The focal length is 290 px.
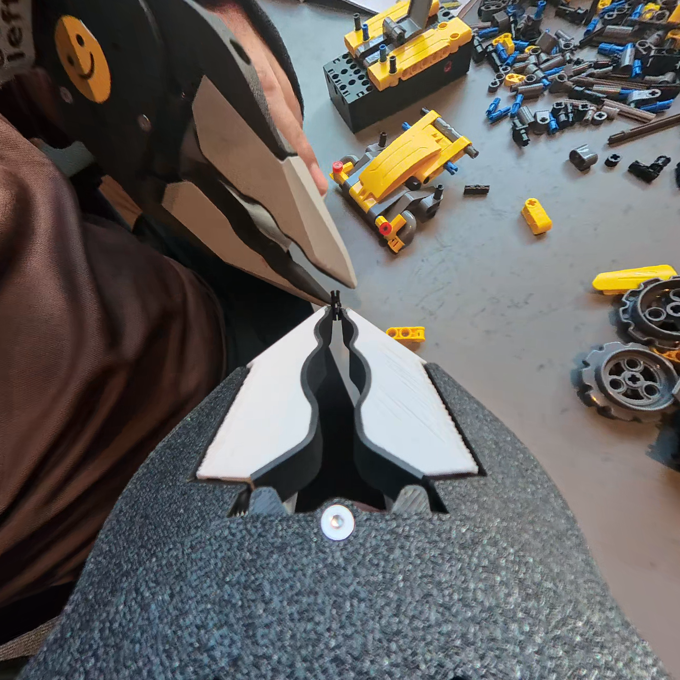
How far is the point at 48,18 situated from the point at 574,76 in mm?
304

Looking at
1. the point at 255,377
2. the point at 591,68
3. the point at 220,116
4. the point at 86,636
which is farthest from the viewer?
the point at 591,68

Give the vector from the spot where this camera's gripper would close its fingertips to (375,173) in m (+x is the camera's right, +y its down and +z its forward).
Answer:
(0.025, -0.098, 0.040)

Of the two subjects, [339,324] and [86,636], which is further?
[339,324]

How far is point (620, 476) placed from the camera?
0.456 feet

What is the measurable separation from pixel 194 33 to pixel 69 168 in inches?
14.73

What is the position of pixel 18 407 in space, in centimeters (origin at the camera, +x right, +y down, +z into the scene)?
(-19.0, 4.0, 16.9)

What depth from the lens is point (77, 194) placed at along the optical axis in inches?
14.98

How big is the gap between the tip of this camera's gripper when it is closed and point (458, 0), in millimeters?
328

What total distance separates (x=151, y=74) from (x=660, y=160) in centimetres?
27.6

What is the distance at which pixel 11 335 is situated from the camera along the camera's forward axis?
17.0 centimetres

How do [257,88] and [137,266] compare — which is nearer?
[257,88]

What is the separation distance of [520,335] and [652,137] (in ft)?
0.53

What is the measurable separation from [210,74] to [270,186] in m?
0.04

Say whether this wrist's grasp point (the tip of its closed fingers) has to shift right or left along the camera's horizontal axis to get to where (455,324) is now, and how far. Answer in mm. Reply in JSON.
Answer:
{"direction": "right", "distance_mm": 72}

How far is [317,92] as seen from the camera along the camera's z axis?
268mm

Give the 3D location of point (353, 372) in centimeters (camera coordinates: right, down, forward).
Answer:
(0.5, 1.3, 11.1)

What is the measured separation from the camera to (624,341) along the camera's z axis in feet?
0.51

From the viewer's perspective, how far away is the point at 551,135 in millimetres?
202

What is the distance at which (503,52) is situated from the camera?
0.23 metres

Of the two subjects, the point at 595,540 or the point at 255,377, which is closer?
the point at 255,377

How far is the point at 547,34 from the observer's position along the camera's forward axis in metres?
0.21

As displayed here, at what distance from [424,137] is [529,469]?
0.21m

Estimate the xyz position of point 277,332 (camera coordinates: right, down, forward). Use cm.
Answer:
(-7.6, -0.9, 34.9)

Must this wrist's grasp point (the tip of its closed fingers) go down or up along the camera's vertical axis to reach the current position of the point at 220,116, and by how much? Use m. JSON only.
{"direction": "up", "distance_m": 0.076}

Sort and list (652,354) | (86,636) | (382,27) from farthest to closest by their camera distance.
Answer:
(382,27)
(652,354)
(86,636)

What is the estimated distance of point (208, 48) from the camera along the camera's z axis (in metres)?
0.10
